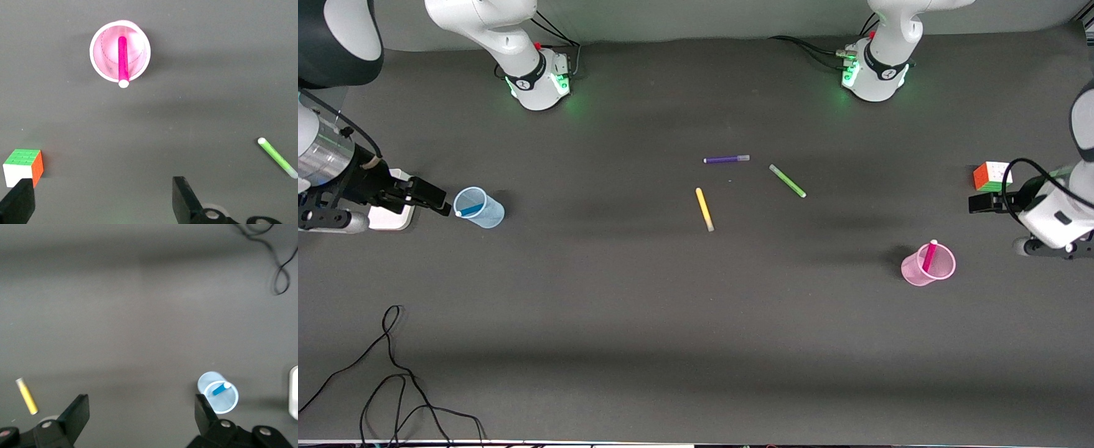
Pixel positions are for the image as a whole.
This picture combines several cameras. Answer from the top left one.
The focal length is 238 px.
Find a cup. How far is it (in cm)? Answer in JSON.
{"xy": [106, 53], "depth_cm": 42.8}
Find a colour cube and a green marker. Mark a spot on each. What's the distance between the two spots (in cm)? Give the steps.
Colour cube: at (23, 166), depth ≈ 48.4 cm
Green marker: at (277, 158), depth ≈ 49.4 cm
Difference in the image plane ≈ 52.9 cm
Depth difference = 49.4 - 48.4 = 1.0 cm
Total distance = √(difference in the image plane² + depth difference²) = √(52.9² + 1.0²) = 52.9 cm
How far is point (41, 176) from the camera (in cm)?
56.2
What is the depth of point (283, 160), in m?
0.49
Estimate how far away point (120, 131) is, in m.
0.50
